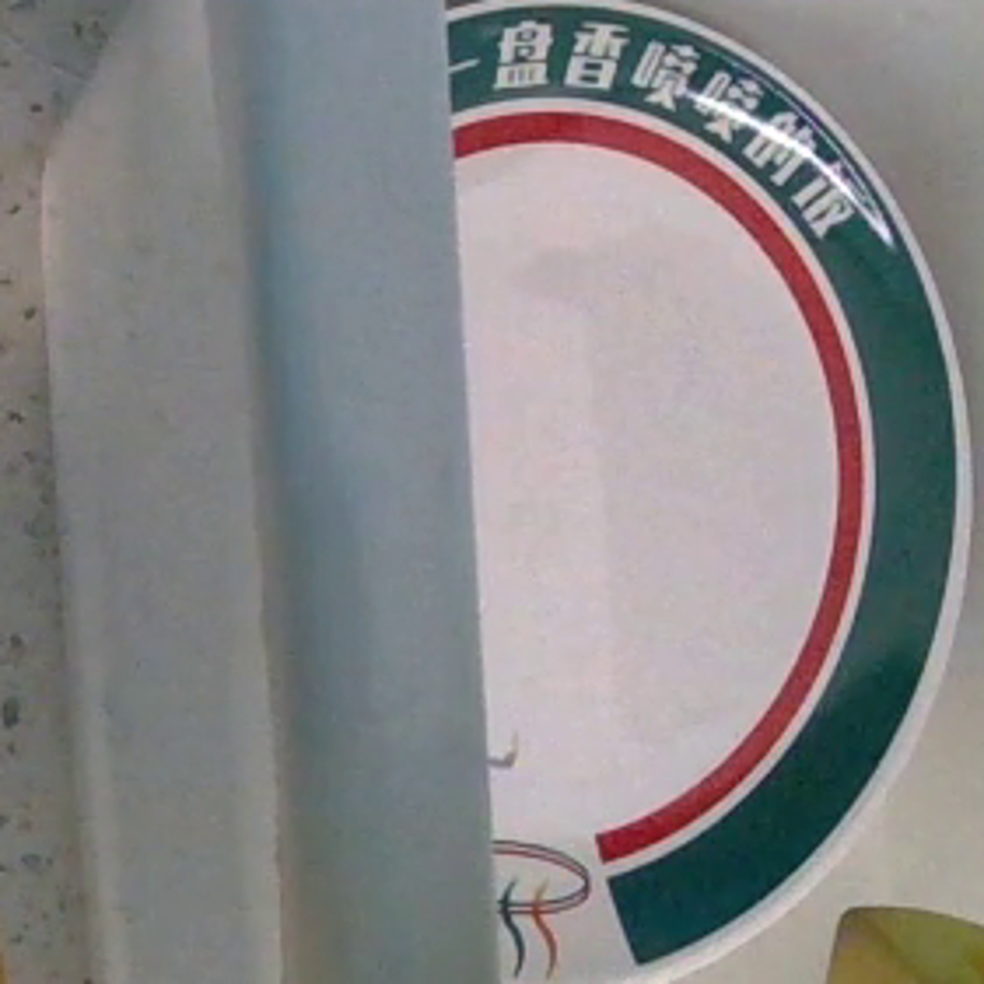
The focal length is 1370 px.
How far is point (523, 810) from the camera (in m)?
0.245
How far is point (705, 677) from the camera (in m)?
0.262
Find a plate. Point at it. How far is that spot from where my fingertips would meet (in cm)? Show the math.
Where the fingertips would meet: at (410, 978), depth ≈ 9.3 cm
Plate: at (716, 376), depth ≈ 26.1 cm
Ahead = object depth − fingertip depth = 26.1 − 9.3 = 16.8 cm
Right of the fingertips ≈ 6.1 cm
Down from the fingertips ≈ -5.4 cm
Distance = √(ahead² + right² + down²) = √(16.8² + 6.1² + (-5.4)²) = 18.7 cm
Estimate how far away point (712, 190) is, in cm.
25.8
